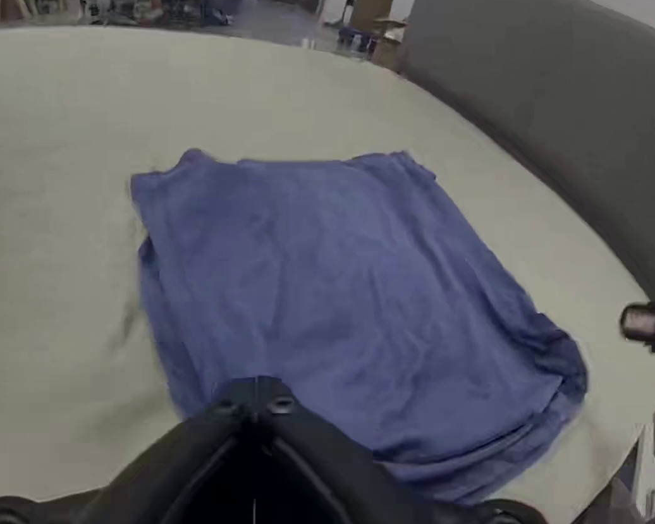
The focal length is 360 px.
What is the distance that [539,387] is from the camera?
33.6cm

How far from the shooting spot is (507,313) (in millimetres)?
393

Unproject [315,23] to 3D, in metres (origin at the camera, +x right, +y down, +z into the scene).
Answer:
(-0.042, -4.718, 6.154)

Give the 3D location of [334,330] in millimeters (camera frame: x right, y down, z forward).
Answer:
(7, 59, 311)

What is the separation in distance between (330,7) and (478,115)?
6.978 meters

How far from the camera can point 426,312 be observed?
0.362 m

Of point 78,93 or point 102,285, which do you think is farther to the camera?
point 78,93

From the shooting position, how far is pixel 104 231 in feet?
0.982

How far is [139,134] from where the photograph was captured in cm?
44.0

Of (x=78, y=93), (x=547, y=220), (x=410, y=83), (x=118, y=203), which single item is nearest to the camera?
(x=118, y=203)

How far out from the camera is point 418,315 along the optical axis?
355 mm

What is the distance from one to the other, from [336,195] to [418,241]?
0.119 metres

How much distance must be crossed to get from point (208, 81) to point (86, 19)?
12.968ft

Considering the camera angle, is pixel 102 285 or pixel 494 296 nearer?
pixel 102 285

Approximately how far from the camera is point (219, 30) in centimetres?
361.7

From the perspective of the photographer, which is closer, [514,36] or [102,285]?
[102,285]

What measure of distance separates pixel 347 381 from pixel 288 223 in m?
0.183

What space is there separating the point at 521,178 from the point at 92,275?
3.034ft

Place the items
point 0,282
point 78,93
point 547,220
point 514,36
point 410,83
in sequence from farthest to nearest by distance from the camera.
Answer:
1. point 410,83
2. point 514,36
3. point 547,220
4. point 78,93
5. point 0,282

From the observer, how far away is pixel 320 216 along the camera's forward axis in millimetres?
411

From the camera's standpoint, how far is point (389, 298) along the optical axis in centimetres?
35.9

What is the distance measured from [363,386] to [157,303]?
0.179 meters

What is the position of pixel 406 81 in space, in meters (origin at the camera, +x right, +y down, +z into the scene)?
(0.339, -0.696, 1.293)
